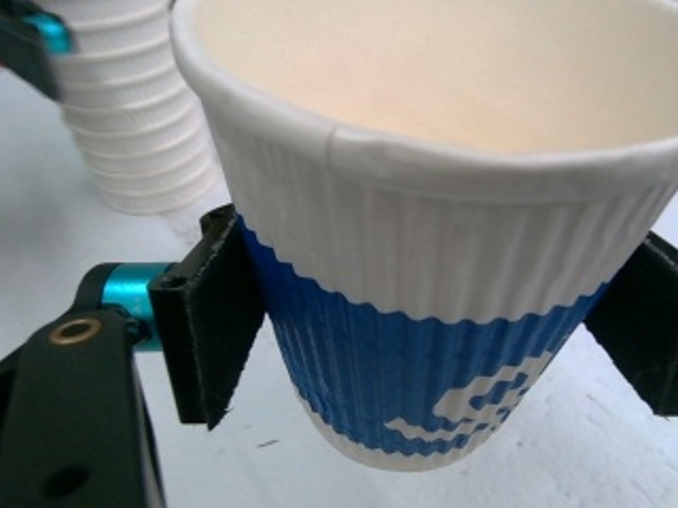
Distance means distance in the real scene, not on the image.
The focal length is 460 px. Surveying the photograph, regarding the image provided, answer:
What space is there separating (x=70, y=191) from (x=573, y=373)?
1.119ft

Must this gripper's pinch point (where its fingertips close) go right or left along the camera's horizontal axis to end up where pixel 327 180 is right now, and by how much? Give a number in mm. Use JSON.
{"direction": "left", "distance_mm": 20}

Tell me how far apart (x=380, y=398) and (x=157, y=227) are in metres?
0.264

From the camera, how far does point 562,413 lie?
0.199 m

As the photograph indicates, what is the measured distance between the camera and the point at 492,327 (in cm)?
6.1

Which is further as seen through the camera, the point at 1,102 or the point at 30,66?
the point at 1,102

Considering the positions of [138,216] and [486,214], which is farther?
[138,216]

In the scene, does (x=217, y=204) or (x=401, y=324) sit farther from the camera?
(x=217, y=204)

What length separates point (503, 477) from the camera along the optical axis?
182mm

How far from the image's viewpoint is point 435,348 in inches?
2.55

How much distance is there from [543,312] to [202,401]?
0.057 m

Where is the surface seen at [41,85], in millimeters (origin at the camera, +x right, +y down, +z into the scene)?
(-113, -64, 186)

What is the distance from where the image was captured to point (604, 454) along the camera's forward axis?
0.185 m

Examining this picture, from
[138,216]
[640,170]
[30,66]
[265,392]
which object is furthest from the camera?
[138,216]

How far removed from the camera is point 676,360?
0.241ft

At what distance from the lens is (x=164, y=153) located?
291 mm

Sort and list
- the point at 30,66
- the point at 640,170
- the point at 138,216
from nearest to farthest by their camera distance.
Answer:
the point at 640,170 < the point at 30,66 < the point at 138,216

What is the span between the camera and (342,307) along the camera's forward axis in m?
0.064

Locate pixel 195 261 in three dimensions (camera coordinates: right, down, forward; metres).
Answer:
(-0.024, 0.001, 0.081)

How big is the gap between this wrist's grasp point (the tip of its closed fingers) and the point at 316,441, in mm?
118

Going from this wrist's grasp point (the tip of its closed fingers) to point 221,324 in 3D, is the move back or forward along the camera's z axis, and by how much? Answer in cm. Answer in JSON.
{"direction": "back", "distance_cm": 2.6}

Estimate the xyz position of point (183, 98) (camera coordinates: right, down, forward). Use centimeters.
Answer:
(-9.3, -9.3, 28.5)

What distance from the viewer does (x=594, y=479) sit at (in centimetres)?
17.8

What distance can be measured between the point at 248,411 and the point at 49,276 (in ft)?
0.507

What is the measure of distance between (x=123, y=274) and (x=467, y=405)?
6.5cm

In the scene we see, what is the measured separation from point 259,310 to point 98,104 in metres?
0.219

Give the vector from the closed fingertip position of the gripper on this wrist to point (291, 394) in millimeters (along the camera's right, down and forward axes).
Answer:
(-41, 59, 105)
